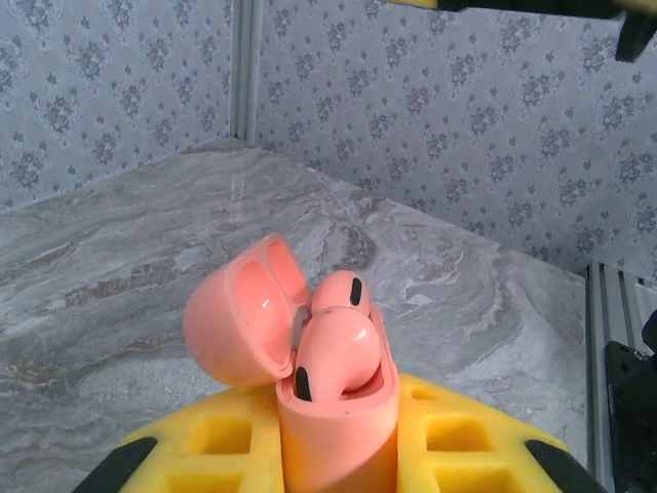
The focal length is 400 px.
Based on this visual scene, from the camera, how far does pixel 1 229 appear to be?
483mm

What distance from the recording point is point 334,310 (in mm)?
73

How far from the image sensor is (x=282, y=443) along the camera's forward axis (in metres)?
0.067

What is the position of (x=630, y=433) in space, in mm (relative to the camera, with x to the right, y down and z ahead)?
(288, 181, 385)

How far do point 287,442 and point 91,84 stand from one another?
0.664 metres

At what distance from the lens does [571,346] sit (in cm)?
48.6

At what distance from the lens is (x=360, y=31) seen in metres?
0.692

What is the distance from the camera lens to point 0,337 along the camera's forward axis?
36.4 centimetres

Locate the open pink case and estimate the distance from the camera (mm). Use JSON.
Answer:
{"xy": [336, 421], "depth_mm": 61}

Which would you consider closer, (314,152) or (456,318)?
(456,318)

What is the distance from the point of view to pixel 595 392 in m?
0.431

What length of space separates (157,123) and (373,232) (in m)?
0.422

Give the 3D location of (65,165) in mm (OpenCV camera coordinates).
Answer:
(-391, -118, 581)

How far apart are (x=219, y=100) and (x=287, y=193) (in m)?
0.290

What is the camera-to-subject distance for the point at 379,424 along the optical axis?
63 millimetres

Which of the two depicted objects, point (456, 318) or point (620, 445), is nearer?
point (620, 445)

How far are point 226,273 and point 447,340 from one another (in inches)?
17.07

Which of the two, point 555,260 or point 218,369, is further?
point 555,260
